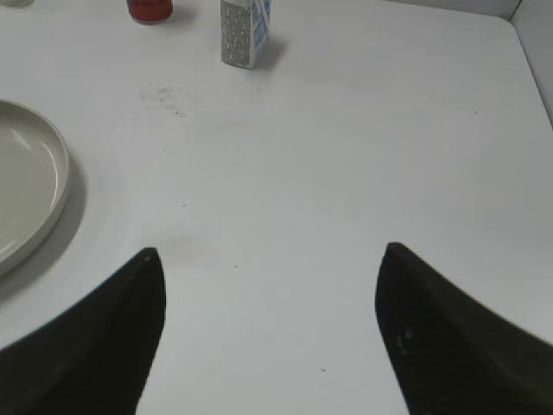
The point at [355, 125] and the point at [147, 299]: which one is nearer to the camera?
I'd say the point at [147, 299].
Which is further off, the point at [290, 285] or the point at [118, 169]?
The point at [118, 169] is deeper.
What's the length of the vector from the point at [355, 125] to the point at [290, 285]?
Just about 20.1 centimetres.
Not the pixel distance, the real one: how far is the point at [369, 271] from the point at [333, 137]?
About 15.7 centimetres apart.
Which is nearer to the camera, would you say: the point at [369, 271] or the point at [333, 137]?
It's the point at [369, 271].
